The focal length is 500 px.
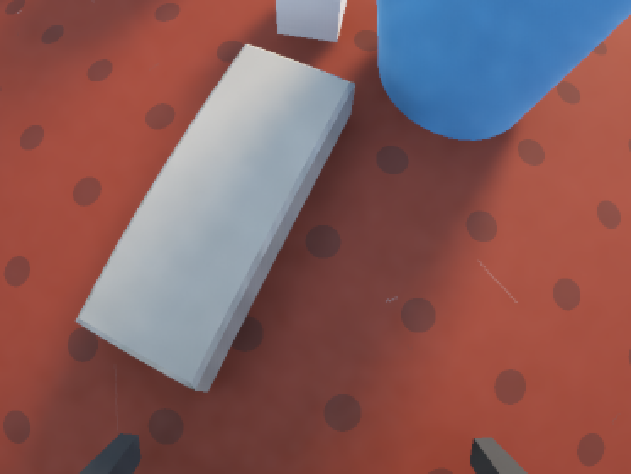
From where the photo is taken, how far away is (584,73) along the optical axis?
16.6 cm

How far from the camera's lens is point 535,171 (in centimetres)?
15.2

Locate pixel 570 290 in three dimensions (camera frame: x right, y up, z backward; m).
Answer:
(0.078, -0.016, -0.139)

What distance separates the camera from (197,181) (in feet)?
0.417

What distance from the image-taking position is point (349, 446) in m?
0.124

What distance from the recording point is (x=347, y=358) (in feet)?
0.434

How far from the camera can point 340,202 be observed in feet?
0.481

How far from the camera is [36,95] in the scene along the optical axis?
159 millimetres

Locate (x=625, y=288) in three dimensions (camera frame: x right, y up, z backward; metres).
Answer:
(0.100, -0.016, -0.139)

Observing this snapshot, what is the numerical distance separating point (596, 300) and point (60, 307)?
163 millimetres

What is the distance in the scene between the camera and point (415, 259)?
141mm

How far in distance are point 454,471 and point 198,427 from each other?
7.0 cm

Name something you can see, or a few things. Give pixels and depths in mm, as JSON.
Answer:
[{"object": "block", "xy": [219, 215], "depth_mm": 124}]
